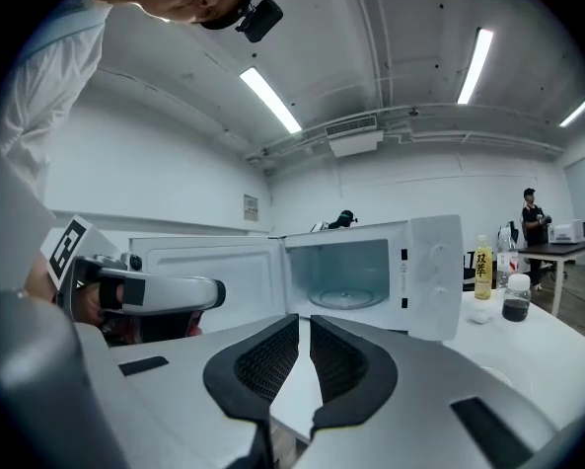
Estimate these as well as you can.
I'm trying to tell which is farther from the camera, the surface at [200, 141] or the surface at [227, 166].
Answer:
The surface at [227, 166] is the more distant one.
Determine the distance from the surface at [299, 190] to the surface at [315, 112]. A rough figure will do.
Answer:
1.6 meters or so.
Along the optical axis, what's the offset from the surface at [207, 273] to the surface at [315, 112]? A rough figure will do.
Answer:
Something like 2.0 meters.
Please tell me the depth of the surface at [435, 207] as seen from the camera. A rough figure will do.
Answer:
Looks like 2.0 meters.
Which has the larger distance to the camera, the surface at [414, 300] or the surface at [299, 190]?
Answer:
It would be the surface at [299, 190].
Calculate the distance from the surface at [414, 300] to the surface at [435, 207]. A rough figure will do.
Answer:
Close to 3.1 meters.
